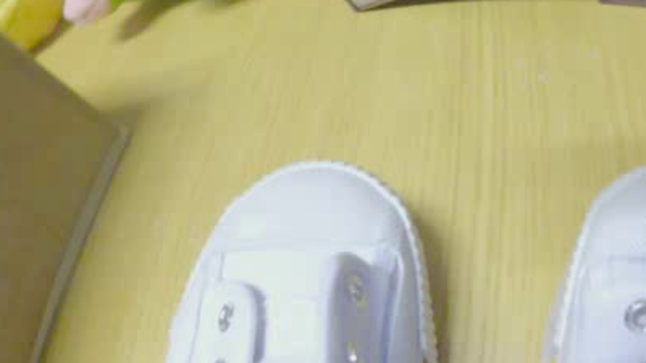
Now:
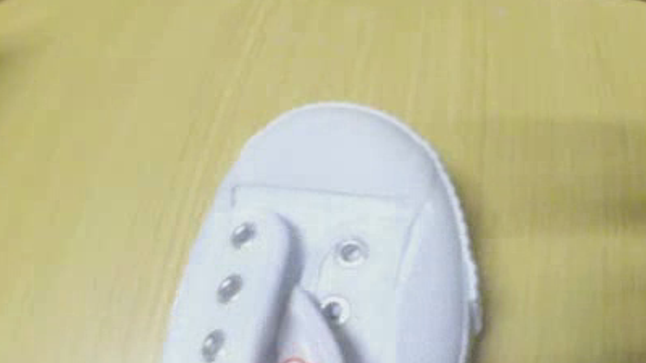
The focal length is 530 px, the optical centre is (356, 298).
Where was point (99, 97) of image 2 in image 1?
[312, 145]
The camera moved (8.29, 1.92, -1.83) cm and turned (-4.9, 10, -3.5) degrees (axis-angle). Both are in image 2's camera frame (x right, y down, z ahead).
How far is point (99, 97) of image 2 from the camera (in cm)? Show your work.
In image 1: (312, 145)
Lens distortion: too large to triangulate
Depth ≈ 24.4 cm
